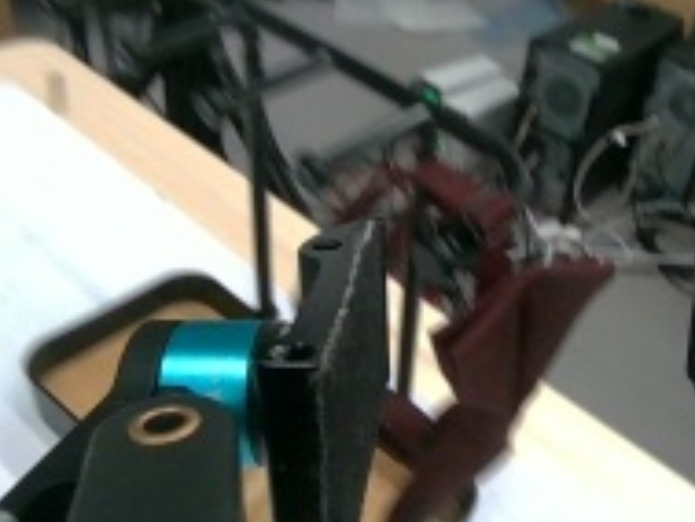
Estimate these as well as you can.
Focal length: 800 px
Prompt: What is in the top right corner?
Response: Black, box-shaped electronic equipment with cables is in the top right corner.

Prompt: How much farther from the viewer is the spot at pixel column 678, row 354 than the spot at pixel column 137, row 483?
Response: 1.30 m

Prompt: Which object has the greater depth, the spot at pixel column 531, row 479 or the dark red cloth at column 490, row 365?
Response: the spot at pixel column 531, row 479

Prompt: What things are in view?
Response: A black gripper with a shiny cylindrical part, a tray, a cloth, a table, a black metal frame, cables and boxy equipment are in view.

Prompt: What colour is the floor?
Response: Grey

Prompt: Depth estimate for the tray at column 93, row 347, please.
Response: 0.41 m

